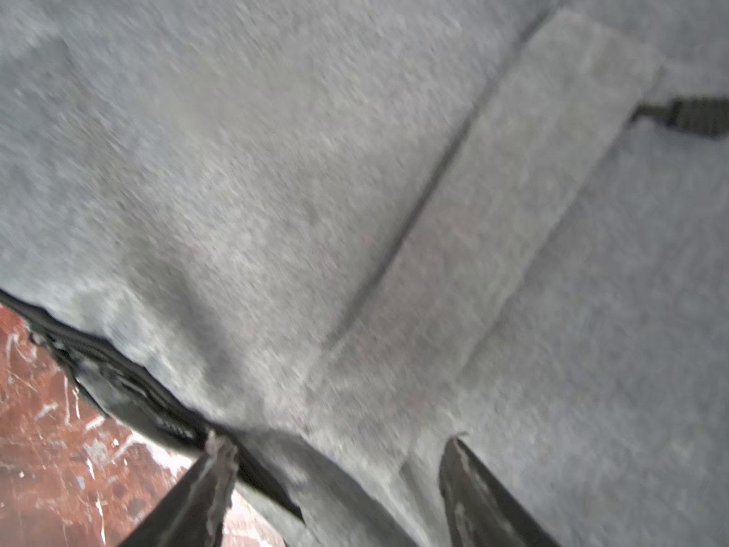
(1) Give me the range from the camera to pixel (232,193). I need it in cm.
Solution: roughly 12.4 cm
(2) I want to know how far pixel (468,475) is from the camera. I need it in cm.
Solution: roughly 7.9 cm
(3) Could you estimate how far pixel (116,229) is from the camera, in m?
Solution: roughly 0.123 m
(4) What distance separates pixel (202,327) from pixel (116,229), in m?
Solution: roughly 0.054 m
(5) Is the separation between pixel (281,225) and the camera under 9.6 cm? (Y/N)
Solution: N
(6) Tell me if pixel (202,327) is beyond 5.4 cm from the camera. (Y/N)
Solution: Y
